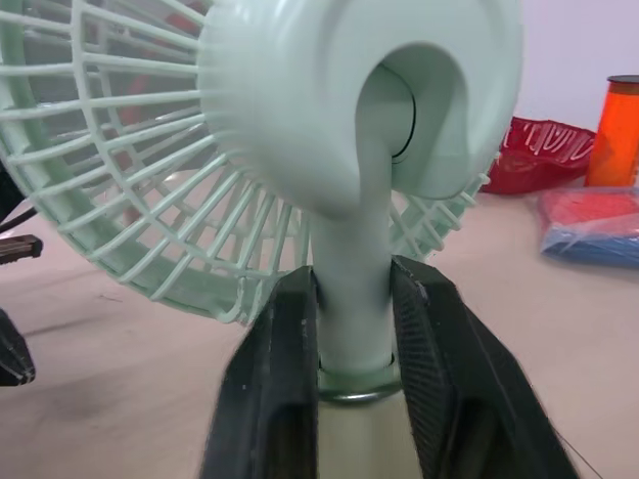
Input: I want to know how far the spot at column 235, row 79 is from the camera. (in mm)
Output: 61mm
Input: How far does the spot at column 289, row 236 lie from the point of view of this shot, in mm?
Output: 107mm
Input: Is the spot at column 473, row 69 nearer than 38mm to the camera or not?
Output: Nope
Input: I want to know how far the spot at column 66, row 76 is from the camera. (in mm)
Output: 80mm
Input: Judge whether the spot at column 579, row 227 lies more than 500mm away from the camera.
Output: Nope
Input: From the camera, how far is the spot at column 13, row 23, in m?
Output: 0.081m
